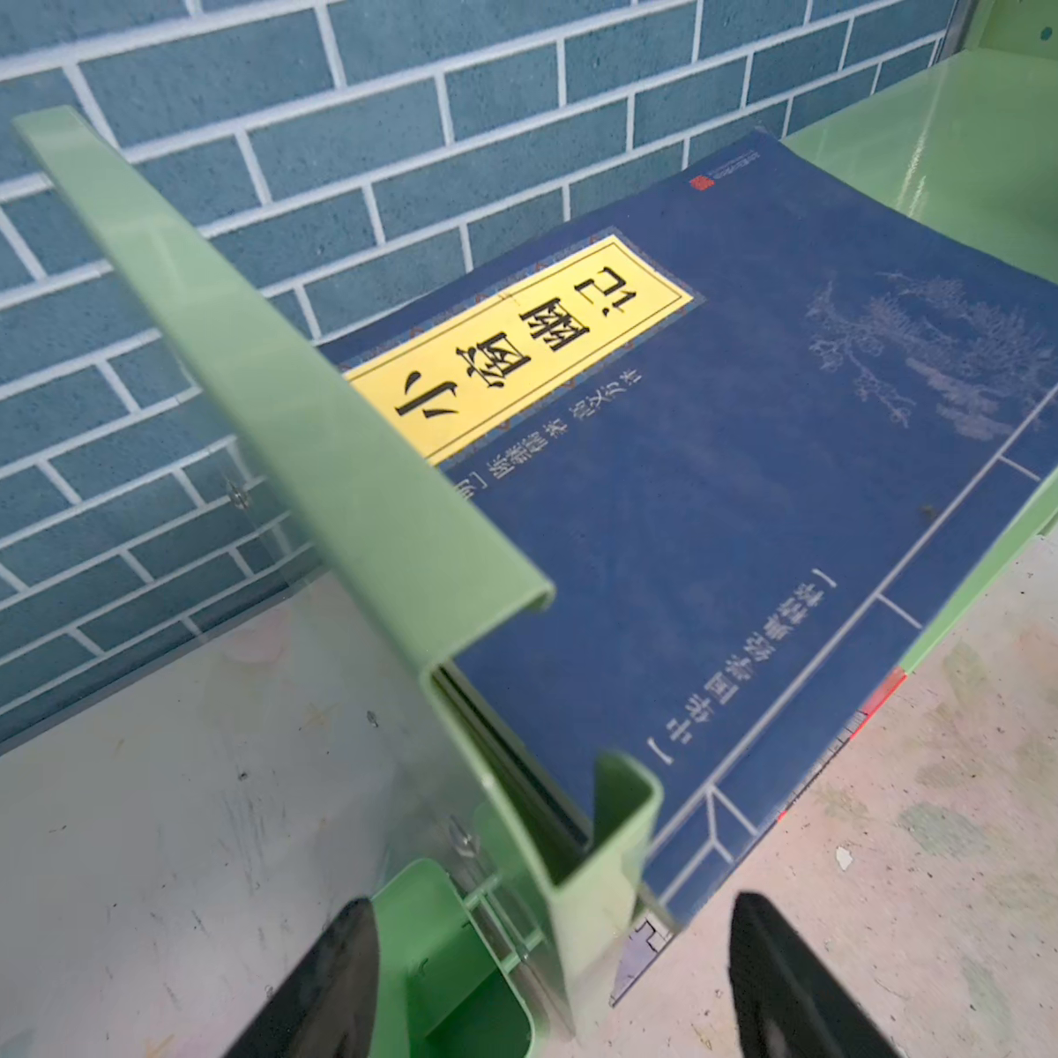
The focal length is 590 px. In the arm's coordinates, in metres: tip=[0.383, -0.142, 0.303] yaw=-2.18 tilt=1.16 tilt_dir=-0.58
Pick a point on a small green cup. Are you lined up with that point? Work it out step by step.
Small green cup: at (450, 953)
Going straight down, the gripper lands at: (580, 1051)
Gap right in the image: about -0.071 m
Gap up in the image: about 0.042 m
Image right, in the arm's axes = (cos(yaw), sin(yaw)) = (cos(-2.18), sin(-2.18)) = (-0.572, -0.820)
Image up, in the arm's axes = (-sin(yaw), cos(yaw)) = (0.820, -0.572)
Move = gap right * image right + gap up * image up = -0.071 * (-0.572, -0.820) + 0.042 * (0.820, -0.572) = (0.075, 0.034) m
New position = tip + move = (0.383, -0.142) + (0.075, 0.034) = (0.458, -0.108) m
Length of the move = sqrt(0.075^2 + 0.034^2) = 0.082 m
Lined up (within 0.02 m)? 0.082 >= 0.02, so no
